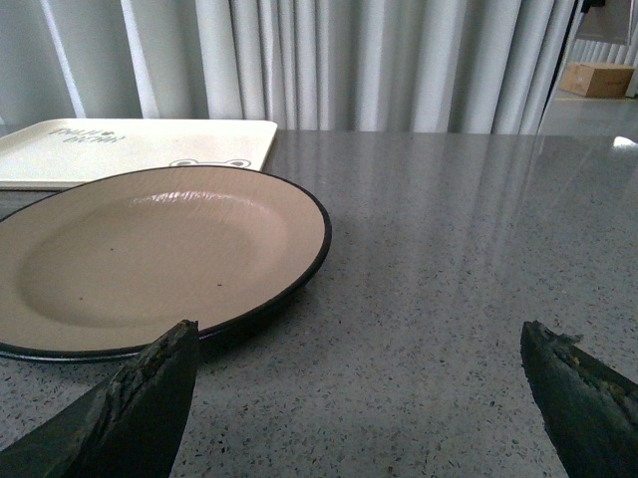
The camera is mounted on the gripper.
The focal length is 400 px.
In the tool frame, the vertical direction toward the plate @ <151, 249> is down.
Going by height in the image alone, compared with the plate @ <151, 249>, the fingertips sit lower.
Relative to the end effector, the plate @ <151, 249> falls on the left.
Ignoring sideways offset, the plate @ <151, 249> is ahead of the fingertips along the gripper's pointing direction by 18.0 cm.
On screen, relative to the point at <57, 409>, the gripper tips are higher.
